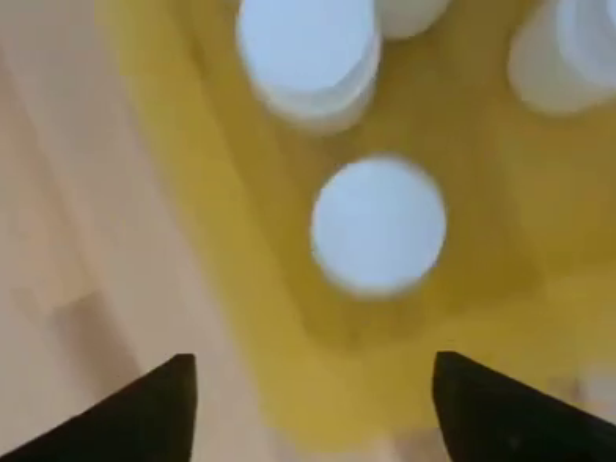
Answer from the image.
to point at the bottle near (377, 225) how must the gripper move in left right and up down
Right: 17 mm, up: 25 mm.
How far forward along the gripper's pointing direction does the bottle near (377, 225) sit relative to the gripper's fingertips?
About 37 mm.
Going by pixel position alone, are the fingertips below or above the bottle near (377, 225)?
Below.
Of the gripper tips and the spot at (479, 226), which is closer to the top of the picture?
The spot at (479, 226).
